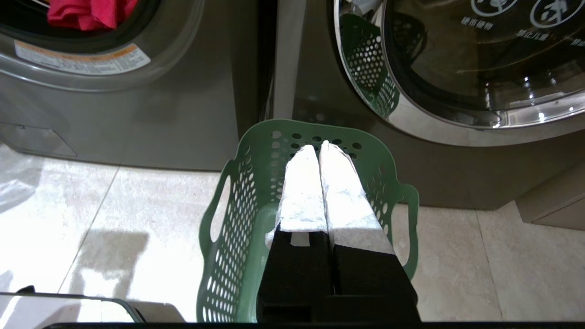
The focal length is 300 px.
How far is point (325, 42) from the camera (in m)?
0.433
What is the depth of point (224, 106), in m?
0.602
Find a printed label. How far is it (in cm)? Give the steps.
Position in the image: (119, 62)
Edge pixels: (18, 57), (150, 60)
Size in pixels = √((150 − 18)² + (60 − 57)²) = 132 px
Real size ≈ 24.8 cm
Distance = focal length × real size / size in pixels = 300 × 24.8 / 132 = 56.4 cm
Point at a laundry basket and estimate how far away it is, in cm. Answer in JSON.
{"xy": [230, 307], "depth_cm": 55.4}
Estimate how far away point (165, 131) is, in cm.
67.0
